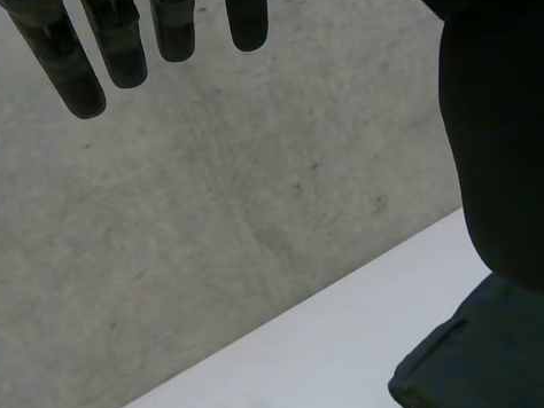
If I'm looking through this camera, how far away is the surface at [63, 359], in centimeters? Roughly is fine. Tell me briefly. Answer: The surface at [63, 359] sits 54 cm from the camera.
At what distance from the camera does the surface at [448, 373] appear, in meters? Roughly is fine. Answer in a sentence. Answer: In this image, the depth of the surface at [448, 373] is roughly 0.22 m.
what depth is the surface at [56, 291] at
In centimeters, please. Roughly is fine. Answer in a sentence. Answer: The surface at [56, 291] appears at a camera distance of 54 cm.
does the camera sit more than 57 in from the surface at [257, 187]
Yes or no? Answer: No
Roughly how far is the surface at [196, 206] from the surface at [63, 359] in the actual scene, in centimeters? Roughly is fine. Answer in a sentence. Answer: The direct distance between the surface at [196, 206] and the surface at [63, 359] works out to 25 cm.
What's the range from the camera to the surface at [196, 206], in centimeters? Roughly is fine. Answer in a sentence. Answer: Looking through the camera, the surface at [196, 206] is about 60 cm away.
